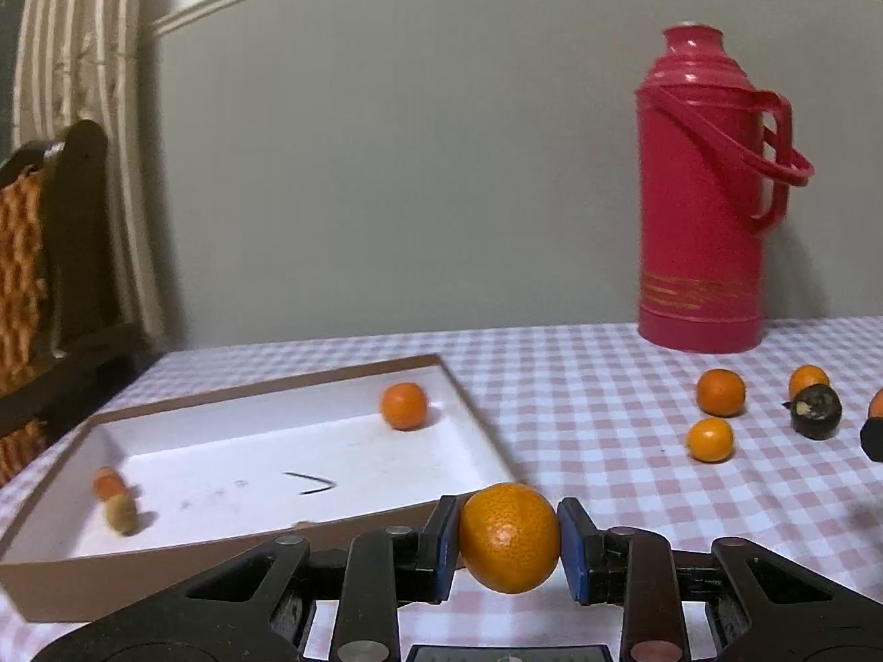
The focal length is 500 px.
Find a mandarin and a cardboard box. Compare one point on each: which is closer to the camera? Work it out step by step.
Mandarin: pixel (509, 539), depth ≈ 13.6 cm
Cardboard box: pixel (467, 412), depth ≈ 33.2 cm
Comparison: 13.6 < 33.2
Closer: mandarin
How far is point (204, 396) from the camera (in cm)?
36.6
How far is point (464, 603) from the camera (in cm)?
22.4
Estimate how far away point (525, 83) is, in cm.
54.9
